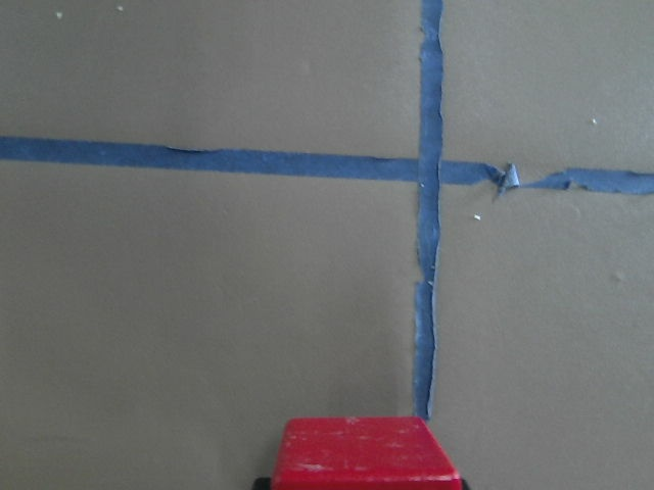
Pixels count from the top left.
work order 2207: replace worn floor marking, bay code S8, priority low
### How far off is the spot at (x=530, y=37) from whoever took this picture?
210 millimeters.

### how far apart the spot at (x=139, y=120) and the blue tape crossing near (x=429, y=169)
123 millimeters.

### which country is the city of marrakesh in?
marrakesh is in morocco.

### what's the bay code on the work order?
the bay code is S8.

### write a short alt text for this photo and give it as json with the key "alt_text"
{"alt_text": "worn blue tape lines crossing on a brownish surface, with a red object at the bottom edge"}

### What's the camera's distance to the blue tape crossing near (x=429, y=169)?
201 millimeters.

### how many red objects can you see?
there's just one.

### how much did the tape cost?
i can't tell what it cost from a photo.

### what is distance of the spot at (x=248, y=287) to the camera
192 millimeters.

